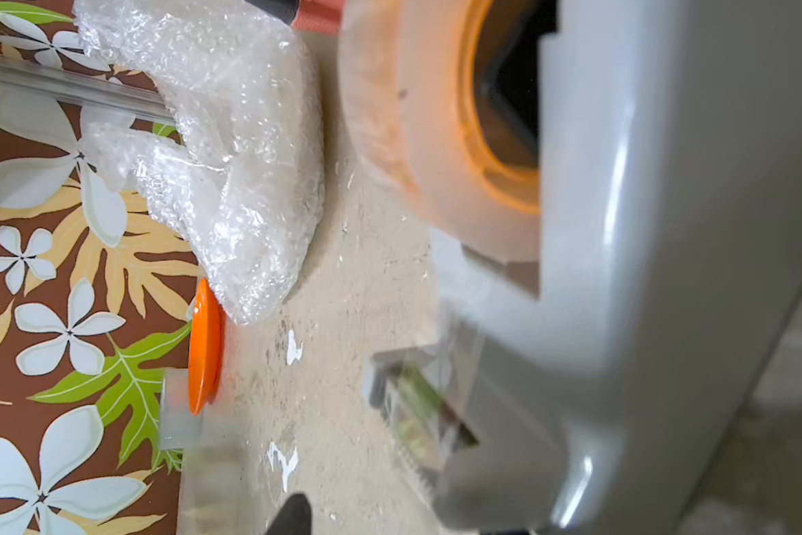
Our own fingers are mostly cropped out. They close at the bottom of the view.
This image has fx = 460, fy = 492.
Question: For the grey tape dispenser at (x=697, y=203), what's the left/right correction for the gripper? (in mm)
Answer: right 37 millimetres

